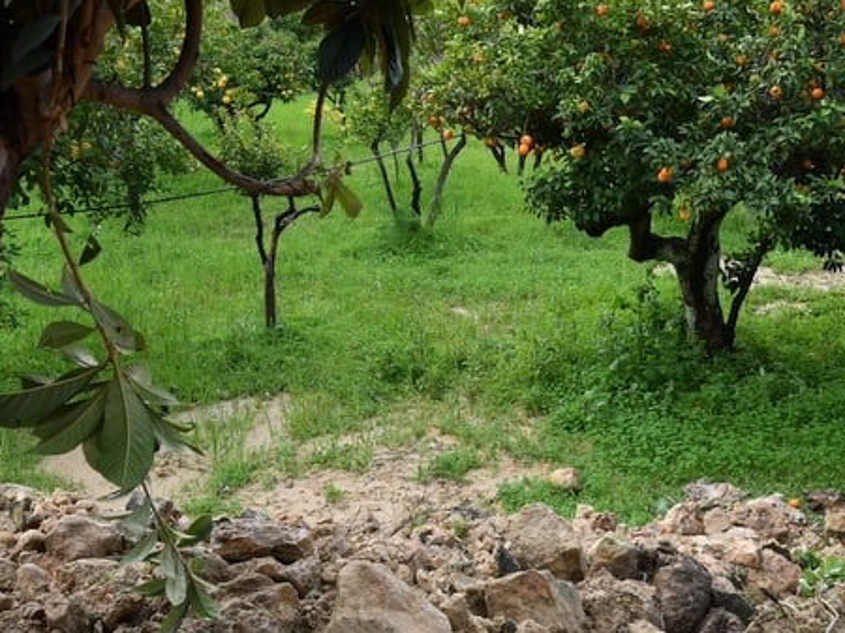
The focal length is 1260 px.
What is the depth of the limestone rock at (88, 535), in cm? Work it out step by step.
Edges: (44, 540), (121, 533)
Real span ≈ 27.0 cm
Span in pixels = √((121 − 44)² + (540 − 533)²) = 77 px
Distance = focal length × real span / span in pixels = 1260 × 27.0 / 77 = 441.8 cm
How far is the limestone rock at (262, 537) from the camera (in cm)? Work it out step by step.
Edges: (211, 540), (311, 539)
Real span ≈ 33.1 cm
Span in pixels = √((311 − 211)² + (540 − 539)²) = 100 px
Distance = focal length × real span / span in pixels = 1260 × 33.1 / 100 = 417.1 cm
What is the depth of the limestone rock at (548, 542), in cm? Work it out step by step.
Edges: (502, 542), (583, 542)
Real span ≈ 29.6 cm
Span in pixels = 583 − 502 = 81 px
Distance = focal length × real span / span in pixels = 1260 × 29.6 / 81 = 460.4 cm
